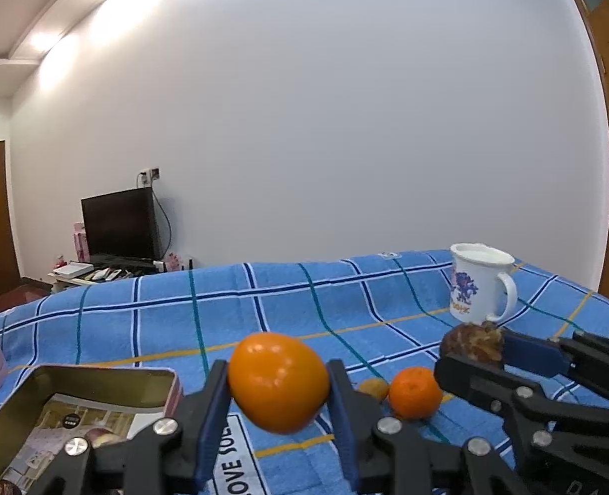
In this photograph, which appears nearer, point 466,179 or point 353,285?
point 353,285

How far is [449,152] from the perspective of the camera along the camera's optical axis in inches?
46.34

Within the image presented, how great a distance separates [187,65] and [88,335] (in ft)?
5.714

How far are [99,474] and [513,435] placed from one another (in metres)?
0.131

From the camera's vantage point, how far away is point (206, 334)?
0.335 m

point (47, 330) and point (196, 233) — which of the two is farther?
point (196, 233)

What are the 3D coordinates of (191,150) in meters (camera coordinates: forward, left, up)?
(1.586, 0.622, 0.563)

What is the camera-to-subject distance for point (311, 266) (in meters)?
0.442

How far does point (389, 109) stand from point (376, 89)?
112mm

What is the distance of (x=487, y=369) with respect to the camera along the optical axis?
0.341ft

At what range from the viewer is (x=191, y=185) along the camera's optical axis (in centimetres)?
162.6

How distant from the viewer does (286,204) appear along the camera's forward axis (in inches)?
57.97

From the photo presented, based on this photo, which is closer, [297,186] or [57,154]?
[297,186]

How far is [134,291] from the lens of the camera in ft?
1.160

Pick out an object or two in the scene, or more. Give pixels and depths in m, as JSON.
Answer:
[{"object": "blue checked cloth", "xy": [336, 310], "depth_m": 0.401}, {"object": "large orange", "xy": [278, 382], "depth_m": 0.091}, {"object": "tangerine", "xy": [413, 392], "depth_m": 0.208}, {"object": "open tin box", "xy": [52, 390], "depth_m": 0.188}]

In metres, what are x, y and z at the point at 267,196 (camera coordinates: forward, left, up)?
(1.495, 0.181, 0.255)

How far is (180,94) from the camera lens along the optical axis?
1.538m

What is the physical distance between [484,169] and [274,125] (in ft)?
3.233
